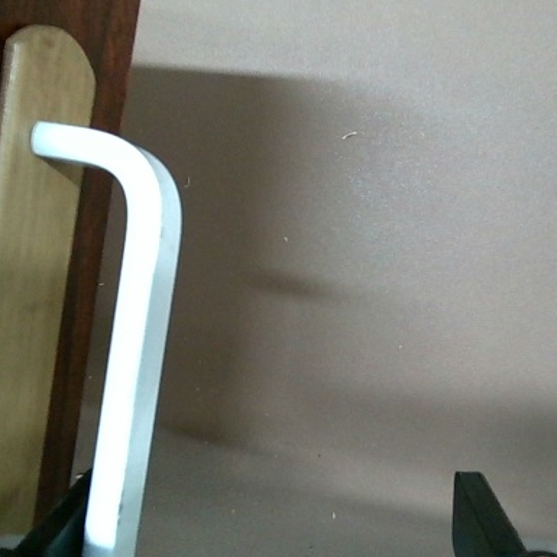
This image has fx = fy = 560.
> you're the gripper. is the white handle less than 4 centimeters from your fingertips?
no
